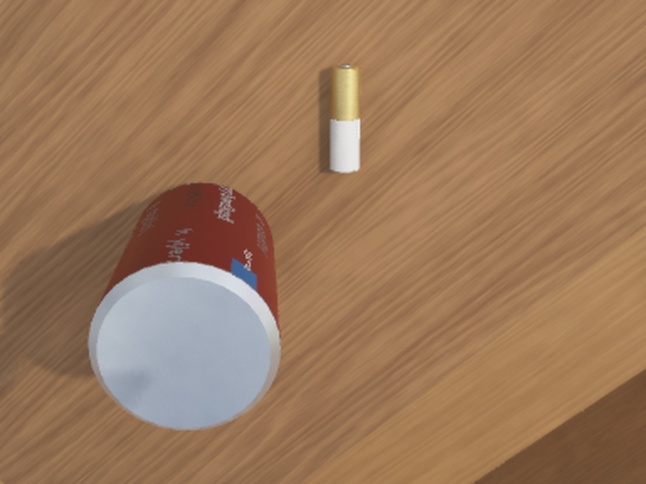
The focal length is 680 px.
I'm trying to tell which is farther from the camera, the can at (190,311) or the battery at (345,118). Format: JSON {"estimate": "battery"}
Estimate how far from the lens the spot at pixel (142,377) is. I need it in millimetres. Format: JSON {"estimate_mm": 259}
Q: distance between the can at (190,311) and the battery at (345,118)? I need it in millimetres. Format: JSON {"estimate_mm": 128}
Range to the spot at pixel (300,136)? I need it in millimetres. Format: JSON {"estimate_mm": 342}
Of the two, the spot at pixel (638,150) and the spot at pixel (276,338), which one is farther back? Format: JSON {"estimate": "spot at pixel (638,150)"}
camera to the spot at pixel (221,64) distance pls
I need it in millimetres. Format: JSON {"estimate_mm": 325}
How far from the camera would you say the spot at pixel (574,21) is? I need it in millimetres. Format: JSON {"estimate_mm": 335}
